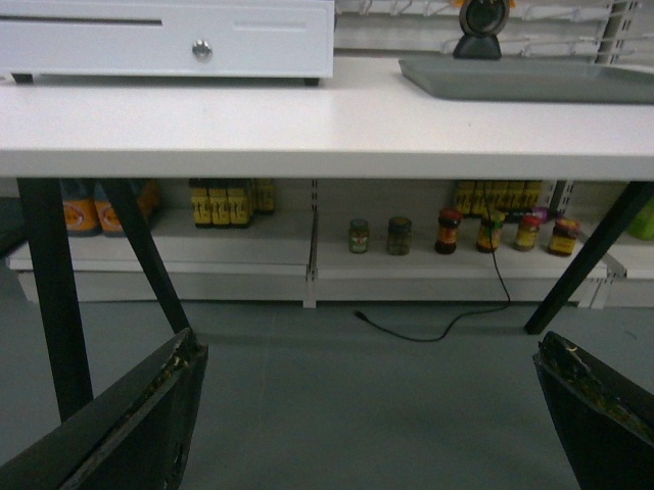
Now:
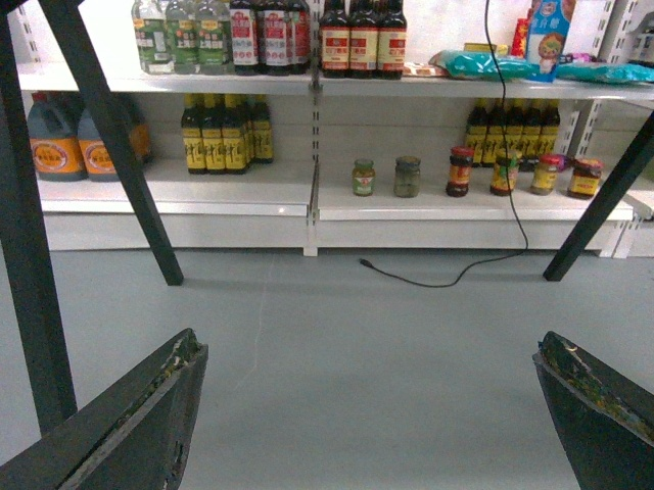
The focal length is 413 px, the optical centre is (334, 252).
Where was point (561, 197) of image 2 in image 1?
[542, 254]
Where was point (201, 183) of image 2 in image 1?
[207, 239]
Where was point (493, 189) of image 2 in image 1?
[478, 246]
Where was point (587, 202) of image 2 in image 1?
[566, 261]
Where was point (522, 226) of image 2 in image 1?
[505, 283]
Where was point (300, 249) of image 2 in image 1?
[300, 302]
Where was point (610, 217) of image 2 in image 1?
[589, 276]
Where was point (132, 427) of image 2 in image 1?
on the gripper
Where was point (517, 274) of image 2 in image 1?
[501, 326]
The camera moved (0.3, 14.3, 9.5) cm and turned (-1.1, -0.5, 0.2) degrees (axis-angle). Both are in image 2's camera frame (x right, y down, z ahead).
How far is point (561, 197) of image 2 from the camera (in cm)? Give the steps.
Match in image 1: (542, 254)
Lens distortion: small
Without the rotation = (542, 254) rotated by (1.1, 0.5, -0.2) degrees = (547, 245)
Parallax in y = 245 − 197 = 48 px
Pixels from centre = 245 − 252 = -7 px
Depth = (focal length × move down − pixels from centre × move ahead) / parallax = (413 × 14.3 − (-7) × 9.5) / 48 = (5905.9 − (-66.5)) / 48 = 5972.4 / 48 = 124.4 cm
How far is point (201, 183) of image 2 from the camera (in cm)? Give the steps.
Match in image 1: (207, 239)
Lens distortion: small
Without the rotation = (207, 239) rotated by (1.1, 0.5, -0.2) degrees = (211, 232)
Parallax in y = 232 − 183 = 49 px
Pixels from centre = 232 − 252 = -20 px
Depth = (focal length × move down − pixels from centre × move ahead) / parallax = (413 × 14.3 − (-20) × 9.5) / 49 = (5905.9 − (-190)) / 49 = 6095.9 / 49 = 124.4 cm
